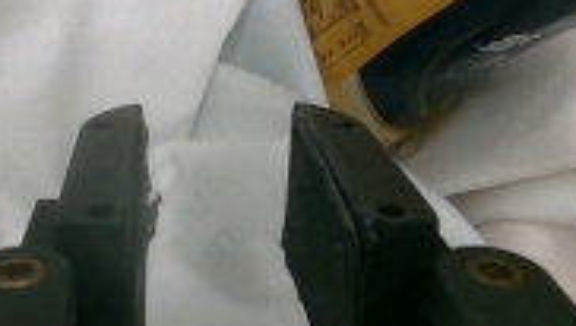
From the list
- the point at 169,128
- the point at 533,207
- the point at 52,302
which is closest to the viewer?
the point at 52,302

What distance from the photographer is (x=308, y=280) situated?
98 millimetres

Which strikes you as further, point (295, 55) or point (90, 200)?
point (295, 55)

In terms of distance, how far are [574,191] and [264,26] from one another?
0.274ft

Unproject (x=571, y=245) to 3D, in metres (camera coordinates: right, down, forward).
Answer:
(0.069, 0.020, 0.189)

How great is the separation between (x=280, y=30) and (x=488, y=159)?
6.2cm

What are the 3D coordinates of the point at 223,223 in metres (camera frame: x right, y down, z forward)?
(-0.014, 0.013, 0.146)

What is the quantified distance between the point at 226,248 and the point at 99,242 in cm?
6.9

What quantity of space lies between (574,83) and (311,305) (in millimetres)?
118

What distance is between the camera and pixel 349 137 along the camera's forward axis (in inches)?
3.87

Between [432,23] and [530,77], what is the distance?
0.050 meters

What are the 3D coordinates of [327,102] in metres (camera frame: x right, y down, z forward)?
(0.009, -0.015, 0.172)

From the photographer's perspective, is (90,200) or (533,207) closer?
(90,200)

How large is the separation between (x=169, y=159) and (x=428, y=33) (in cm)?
6.2

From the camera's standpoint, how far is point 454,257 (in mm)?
81

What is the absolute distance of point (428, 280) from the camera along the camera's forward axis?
0.080 metres

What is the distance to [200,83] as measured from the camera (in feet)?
0.543

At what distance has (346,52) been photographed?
0.167 meters

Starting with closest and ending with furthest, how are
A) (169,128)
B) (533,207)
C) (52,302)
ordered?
1. (52,302)
2. (169,128)
3. (533,207)

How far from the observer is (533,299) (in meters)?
0.075

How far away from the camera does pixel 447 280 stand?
0.077 m

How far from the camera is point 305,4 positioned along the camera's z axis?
17.5 cm
